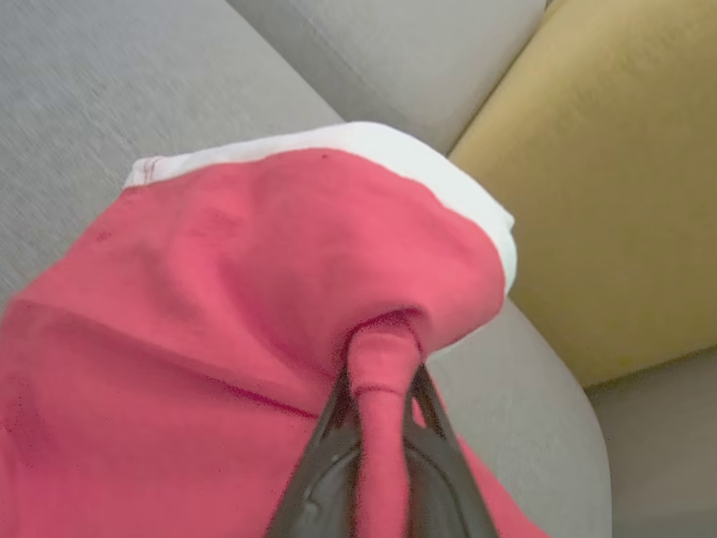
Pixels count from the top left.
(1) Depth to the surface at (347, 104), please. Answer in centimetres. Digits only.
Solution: 50.4
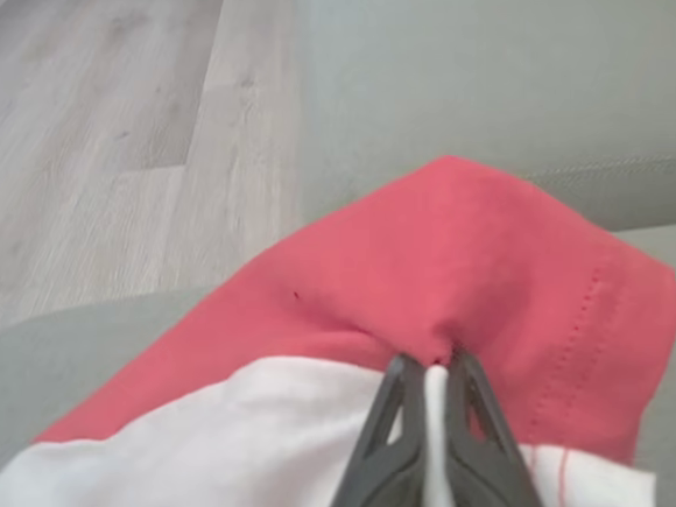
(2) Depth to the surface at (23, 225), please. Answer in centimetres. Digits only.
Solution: 109.8
